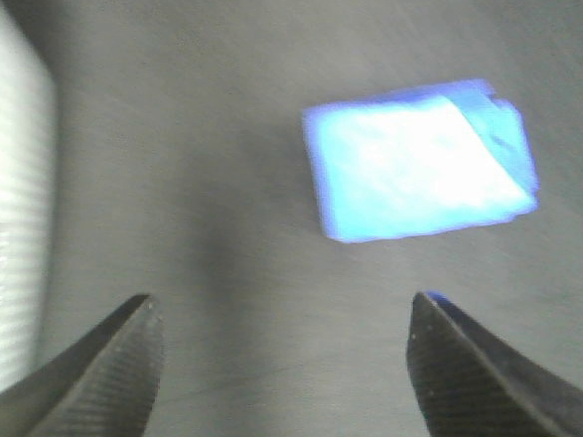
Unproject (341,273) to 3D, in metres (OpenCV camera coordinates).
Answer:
(0.043, 0.048, 0.429)

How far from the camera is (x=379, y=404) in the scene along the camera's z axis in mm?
423

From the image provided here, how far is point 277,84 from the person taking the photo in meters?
0.437

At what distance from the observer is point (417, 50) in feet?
1.505

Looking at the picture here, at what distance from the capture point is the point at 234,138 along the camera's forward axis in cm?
42.7

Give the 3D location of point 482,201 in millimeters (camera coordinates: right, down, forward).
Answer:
(154, -14, 399)

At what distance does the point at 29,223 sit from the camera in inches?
13.62

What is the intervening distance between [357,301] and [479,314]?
111 millimetres

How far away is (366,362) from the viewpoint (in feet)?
1.393

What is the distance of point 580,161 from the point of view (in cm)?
47.0

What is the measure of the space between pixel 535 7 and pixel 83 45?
42.6 cm

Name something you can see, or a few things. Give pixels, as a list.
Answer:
- towel (422, 161)

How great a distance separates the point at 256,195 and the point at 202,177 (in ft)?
0.162

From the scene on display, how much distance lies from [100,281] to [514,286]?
0.359 m

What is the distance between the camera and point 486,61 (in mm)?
468
